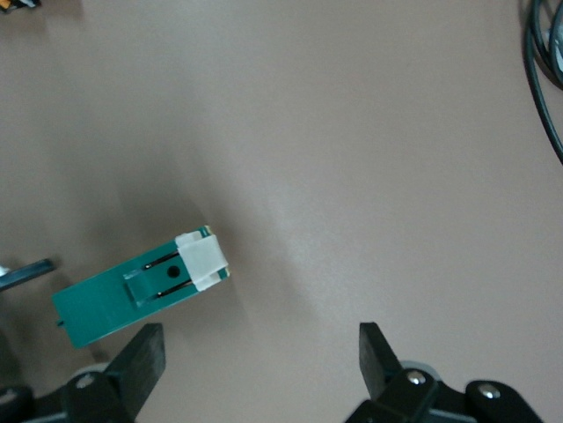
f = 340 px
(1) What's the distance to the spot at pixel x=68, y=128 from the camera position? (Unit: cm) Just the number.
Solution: 27.1
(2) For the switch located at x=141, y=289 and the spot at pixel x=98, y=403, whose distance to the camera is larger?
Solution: switch located at x=141, y=289
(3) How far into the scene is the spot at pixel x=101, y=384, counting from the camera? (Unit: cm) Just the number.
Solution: 10.6
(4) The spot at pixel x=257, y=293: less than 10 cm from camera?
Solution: no
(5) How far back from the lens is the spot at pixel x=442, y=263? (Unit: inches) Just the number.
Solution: 11.8
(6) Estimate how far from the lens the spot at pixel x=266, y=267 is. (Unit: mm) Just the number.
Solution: 284
